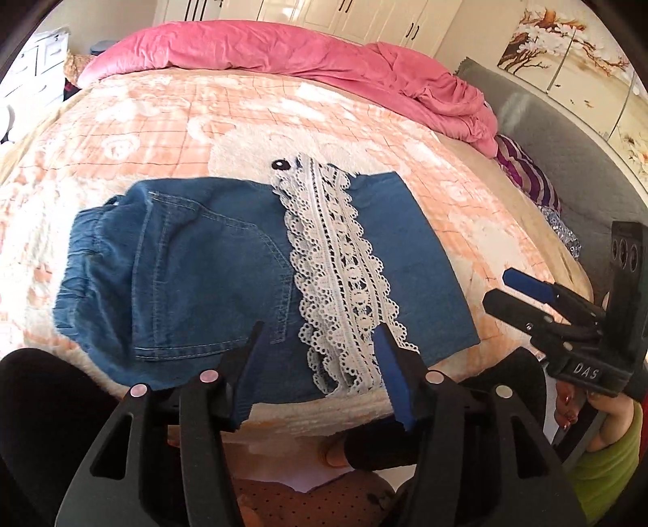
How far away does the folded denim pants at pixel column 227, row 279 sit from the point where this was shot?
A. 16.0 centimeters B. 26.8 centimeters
A
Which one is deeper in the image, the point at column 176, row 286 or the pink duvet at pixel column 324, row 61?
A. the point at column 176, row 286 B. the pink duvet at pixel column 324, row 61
B
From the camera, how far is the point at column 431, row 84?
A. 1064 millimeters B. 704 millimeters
B
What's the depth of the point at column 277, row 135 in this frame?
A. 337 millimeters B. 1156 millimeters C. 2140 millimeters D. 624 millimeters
A
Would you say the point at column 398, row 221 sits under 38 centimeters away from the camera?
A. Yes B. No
A
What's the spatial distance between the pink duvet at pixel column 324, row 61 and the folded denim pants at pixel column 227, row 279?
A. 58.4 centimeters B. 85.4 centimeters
B
